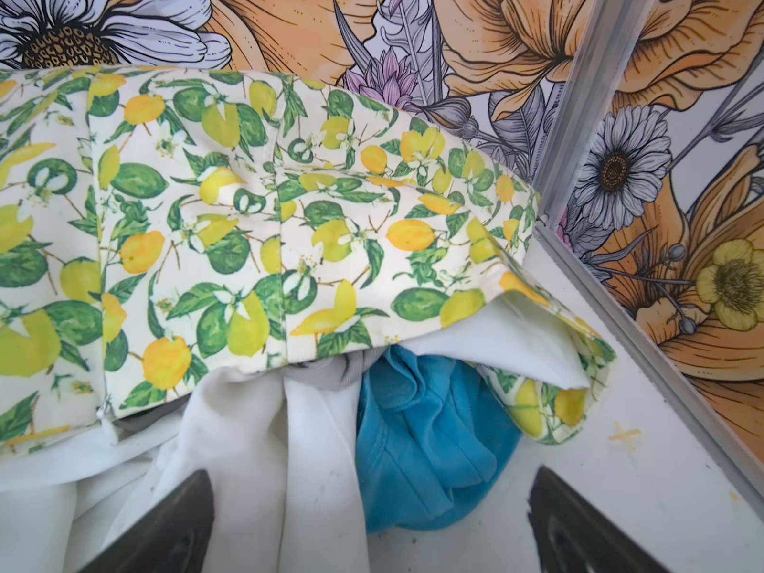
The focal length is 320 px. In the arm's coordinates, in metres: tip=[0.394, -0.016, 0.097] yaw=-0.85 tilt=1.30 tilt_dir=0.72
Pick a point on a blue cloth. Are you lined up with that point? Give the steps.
Blue cloth: pixel (439, 436)
Where the gripper would land if lowered straight down: (367, 520)
Error right in the picture: about 0.036 m
Error up in the picture: about 0.039 m
Picture right, in the arm's axes = (cos(yaw), sin(yaw)) = (cos(-0.85), sin(-0.85)) = (0.660, -0.751)
Picture up, in the arm's axes = (-sin(yaw), cos(yaw)) = (0.751, 0.660)
Move = error right * picture right + error up * picture up = 0.036 * (0.660, -0.751) + 0.039 * (0.751, 0.660) = (0.053, -0.001) m
New position = tip + move = (0.394, -0.016) + (0.053, -0.001) = (0.447, -0.017) m
Length of the move = sqrt(0.053^2 + (-0.001)^2) = 0.053 m
Lined up (within 0.02 m)? 0.053 >= 0.02, so no
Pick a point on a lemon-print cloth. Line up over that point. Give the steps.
Lemon-print cloth: pixel (187, 221)
Where the gripper would land if lowered straight down: (367, 520)
Error right in the picture: about -0.084 m
Error up in the picture: about 0.101 m
Picture right, in the arm's axes = (cos(yaw), sin(yaw)) = (cos(-0.85), sin(-0.85)) = (0.660, -0.751)
Picture up, in the arm's axes = (-sin(yaw), cos(yaw)) = (0.751, 0.660)
Move = error right * picture right + error up * picture up = -0.084 * (0.660, -0.751) + 0.101 * (0.751, 0.660) = (0.020, 0.130) m
New position = tip + move = (0.394, -0.016) + (0.020, 0.130) = (0.414, 0.114) m
Length of the move = sqrt(0.020^2 + 0.130^2) = 0.132 m
Lined up before moving (within 0.02 m)? 0.132 >= 0.02, so no
